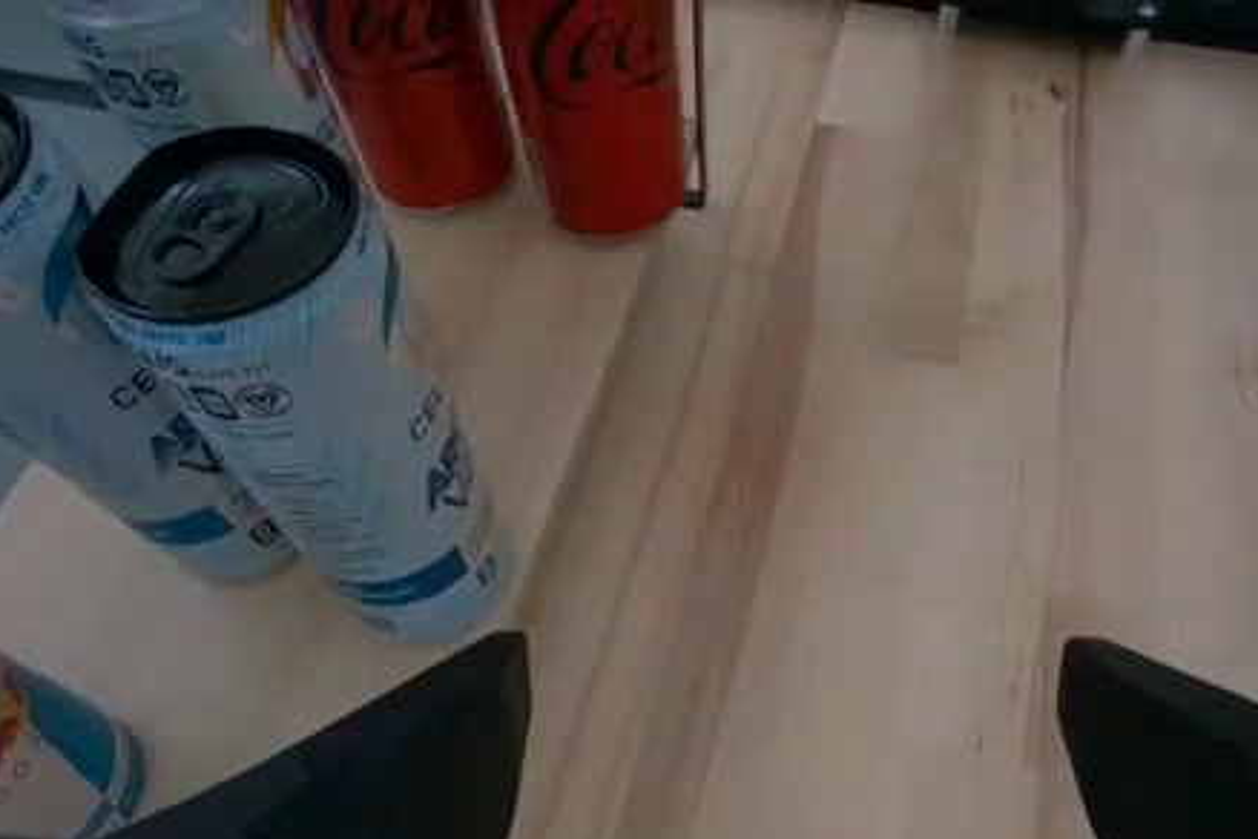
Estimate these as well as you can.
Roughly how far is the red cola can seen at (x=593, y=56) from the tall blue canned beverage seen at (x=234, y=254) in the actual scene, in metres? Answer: 0.199
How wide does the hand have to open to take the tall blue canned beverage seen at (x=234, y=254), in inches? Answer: 2.1
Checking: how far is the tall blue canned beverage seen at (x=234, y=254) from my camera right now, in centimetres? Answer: 17.9
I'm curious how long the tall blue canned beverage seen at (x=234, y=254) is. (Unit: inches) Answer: 6.0
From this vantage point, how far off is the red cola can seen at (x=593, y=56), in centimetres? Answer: 33.4
